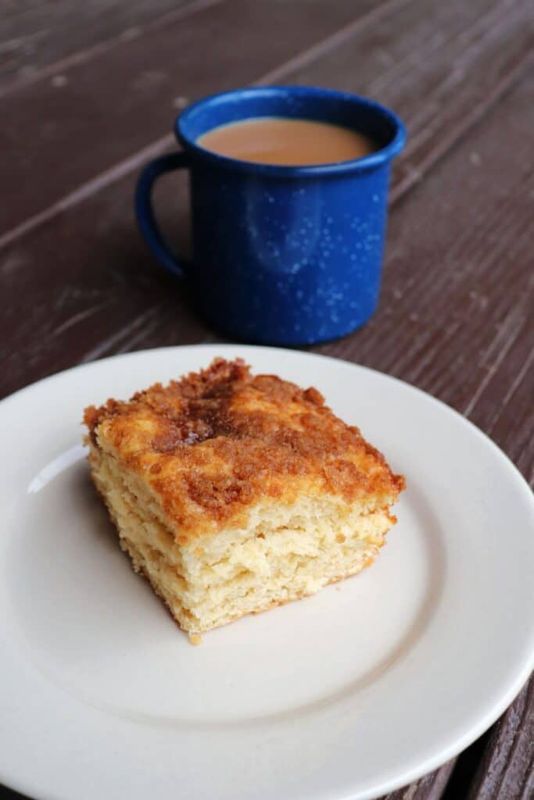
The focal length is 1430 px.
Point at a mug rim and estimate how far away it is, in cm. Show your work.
Pixel: (290, 169)
Opposite edges: (174, 129), (405, 138)
Size in pixels = √((405 − 174)² + (138 − 129)²) = 231 px
Real size ≈ 8.4 cm
Distance = focal length × real size ÷ size in pixels = 1430 × 8.4 ÷ 231 = 52.0 cm
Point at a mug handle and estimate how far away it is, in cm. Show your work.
Pixel: (148, 210)
Opposite edges: (156, 159), (169, 271)
Size in pixels = √((169 − 156)² + (271 − 159)²) = 113 px
Real size ≈ 4.4 cm
Distance = focal length × real size ÷ size in pixels = 1430 × 4.4 ÷ 113 = 55.7 cm
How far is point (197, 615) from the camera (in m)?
0.423
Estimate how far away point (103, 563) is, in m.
0.444
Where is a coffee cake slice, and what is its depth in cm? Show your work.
Pixel: (238, 491)
Opposite edges: (89, 455), (389, 527)
Size in pixels = √((389 − 89)² + (527 − 455)²) = 309 px
Real size ≈ 9.4 cm
Distance = focal length × real size ÷ size in pixels = 1430 × 9.4 ÷ 309 = 43.5 cm
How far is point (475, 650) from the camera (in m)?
0.405
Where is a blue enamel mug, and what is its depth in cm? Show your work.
Pixel: (279, 221)
Opposite edges: (274, 343), (284, 87)
Size in pixels = √((284 − 274)² + (343 − 87)²) = 256 px
Real size ≈ 9.6 cm
Distance = focal length × real size ÷ size in pixels = 1430 × 9.6 ÷ 256 = 53.6 cm
